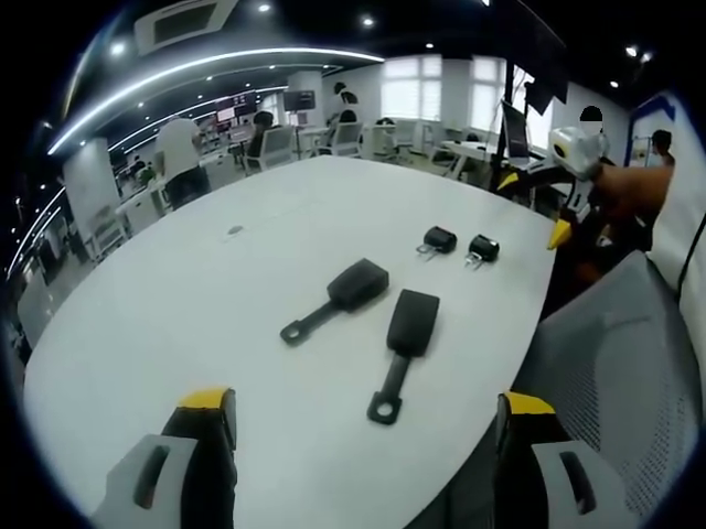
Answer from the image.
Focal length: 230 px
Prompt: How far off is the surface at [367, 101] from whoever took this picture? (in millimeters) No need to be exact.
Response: About 4189 mm from the camera.

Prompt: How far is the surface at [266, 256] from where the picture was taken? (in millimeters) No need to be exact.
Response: 393 mm, roughly.

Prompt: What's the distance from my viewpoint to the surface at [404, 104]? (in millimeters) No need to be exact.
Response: It's roughly 3898 mm from the lens.

